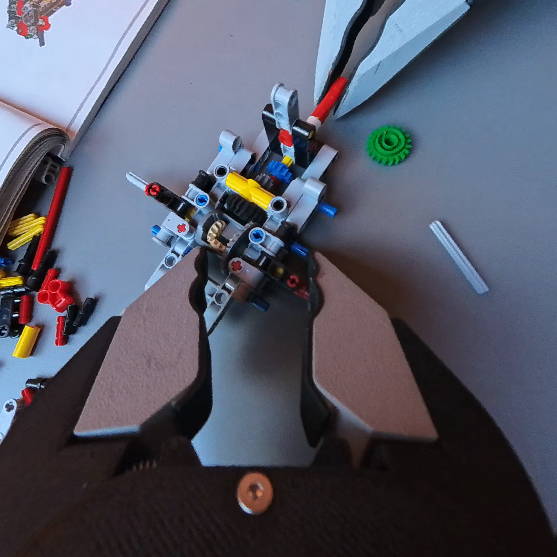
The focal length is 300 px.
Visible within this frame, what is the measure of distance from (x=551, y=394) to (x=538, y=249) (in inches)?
2.57

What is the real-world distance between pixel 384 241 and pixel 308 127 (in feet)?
0.219

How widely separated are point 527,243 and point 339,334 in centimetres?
12.5

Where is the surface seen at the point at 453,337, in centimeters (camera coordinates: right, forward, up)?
(8.0, 14.6, -2.7)

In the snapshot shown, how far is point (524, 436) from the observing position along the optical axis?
5.37 inches

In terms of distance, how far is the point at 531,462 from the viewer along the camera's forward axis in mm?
134

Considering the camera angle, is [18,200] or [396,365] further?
[18,200]

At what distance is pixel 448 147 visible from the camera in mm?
166

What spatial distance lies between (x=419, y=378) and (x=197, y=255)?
86mm

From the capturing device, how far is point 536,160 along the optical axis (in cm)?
16.2

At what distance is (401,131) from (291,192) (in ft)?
0.231

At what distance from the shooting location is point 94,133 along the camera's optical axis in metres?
0.181

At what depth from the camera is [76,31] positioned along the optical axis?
7.49 inches

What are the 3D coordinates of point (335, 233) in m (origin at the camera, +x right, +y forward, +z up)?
(0.028, 0.160, 0.023)

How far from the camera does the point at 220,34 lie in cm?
19.0

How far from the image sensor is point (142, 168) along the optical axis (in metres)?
0.174

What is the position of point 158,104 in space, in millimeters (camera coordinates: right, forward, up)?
(-75, 182, 107)

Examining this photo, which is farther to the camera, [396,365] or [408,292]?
[408,292]

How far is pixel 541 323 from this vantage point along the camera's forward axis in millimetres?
146
